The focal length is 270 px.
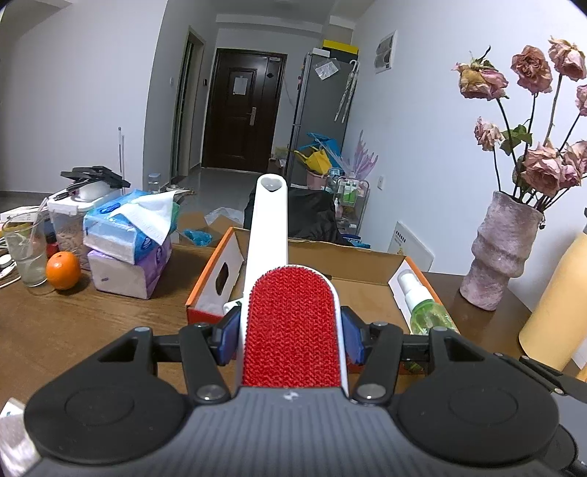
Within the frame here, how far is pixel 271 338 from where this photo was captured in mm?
117

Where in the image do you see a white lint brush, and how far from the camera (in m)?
(289,323), 0.125 m

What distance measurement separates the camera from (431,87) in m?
1.14

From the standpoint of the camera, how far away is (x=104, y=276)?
1.091ft

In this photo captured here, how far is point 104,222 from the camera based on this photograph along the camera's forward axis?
0.30 metres

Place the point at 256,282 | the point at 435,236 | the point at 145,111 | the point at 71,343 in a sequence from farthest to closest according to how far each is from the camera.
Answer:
the point at 145,111
the point at 435,236
the point at 71,343
the point at 256,282

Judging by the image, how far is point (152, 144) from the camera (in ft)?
7.88

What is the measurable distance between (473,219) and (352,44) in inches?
115.57

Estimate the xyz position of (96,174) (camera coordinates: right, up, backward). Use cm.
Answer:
(-30.0, 10.7, -33.3)

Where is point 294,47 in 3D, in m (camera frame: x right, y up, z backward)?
(0.031, 3.200, -3.610)

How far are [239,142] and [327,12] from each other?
8.404 ft

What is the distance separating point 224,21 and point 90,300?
4.61 meters

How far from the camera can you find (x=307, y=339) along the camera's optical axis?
0.12 meters

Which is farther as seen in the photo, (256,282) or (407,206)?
(407,206)

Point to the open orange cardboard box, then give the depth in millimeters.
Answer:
(208, 278), 332 millimeters

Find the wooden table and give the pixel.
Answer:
[73,330]

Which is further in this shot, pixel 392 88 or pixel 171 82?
pixel 171 82

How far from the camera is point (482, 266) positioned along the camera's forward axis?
47.2cm

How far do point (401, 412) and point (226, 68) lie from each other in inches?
189.03

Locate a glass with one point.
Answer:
(26, 252)

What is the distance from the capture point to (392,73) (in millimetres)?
1608
